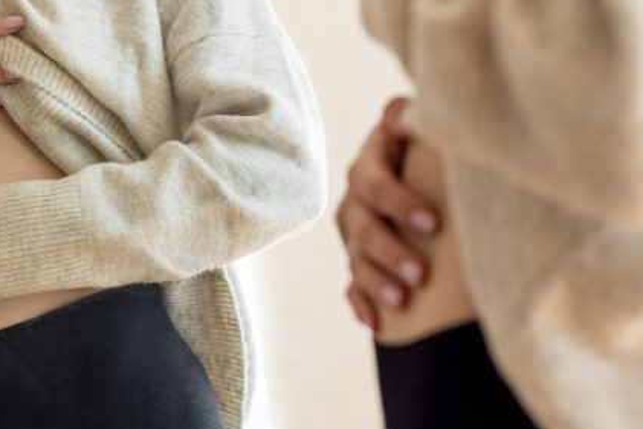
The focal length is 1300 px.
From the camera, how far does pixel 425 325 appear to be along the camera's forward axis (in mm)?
557

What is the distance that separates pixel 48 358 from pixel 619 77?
0.65m

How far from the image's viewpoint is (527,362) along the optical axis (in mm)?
489

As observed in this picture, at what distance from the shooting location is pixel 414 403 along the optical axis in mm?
554

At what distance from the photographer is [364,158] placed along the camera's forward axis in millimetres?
598

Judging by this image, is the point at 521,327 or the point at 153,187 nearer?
the point at 521,327

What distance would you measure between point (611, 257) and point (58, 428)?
0.60 m

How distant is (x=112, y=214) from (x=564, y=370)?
1.67 feet

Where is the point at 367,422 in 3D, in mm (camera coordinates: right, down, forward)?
(37, 166, 1058)

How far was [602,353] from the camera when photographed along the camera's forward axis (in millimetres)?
491

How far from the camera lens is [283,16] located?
3.32 ft

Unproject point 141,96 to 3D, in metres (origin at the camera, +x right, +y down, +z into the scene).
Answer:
(-0.13, -0.09, 0.96)

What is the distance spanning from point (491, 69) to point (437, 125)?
0.03 meters

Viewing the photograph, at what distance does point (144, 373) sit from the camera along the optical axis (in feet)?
3.17

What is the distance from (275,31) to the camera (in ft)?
3.29

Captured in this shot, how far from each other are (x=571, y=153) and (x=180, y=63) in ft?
1.94

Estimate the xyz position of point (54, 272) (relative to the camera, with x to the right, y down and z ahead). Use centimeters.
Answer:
(-19, 4, 94)

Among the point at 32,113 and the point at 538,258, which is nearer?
the point at 538,258

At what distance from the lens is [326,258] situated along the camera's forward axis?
1.01 m

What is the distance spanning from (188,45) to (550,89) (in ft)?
1.93

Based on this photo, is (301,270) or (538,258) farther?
(301,270)
